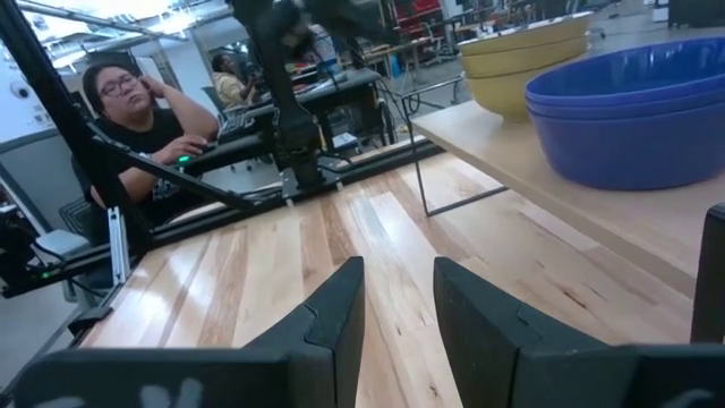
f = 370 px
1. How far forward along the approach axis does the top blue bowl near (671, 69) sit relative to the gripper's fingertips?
161 millimeters.
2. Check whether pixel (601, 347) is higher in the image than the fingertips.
No.
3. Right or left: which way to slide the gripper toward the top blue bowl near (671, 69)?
Right.
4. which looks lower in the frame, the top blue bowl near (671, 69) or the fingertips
The fingertips.
